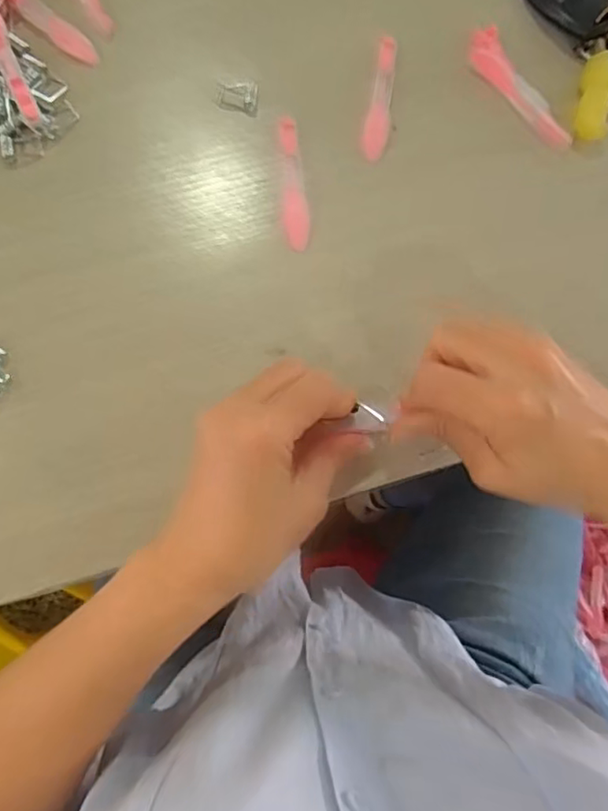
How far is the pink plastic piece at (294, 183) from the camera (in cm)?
34.4
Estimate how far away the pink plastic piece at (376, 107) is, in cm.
35.3
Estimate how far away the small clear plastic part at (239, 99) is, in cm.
35.0
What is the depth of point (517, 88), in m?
0.36
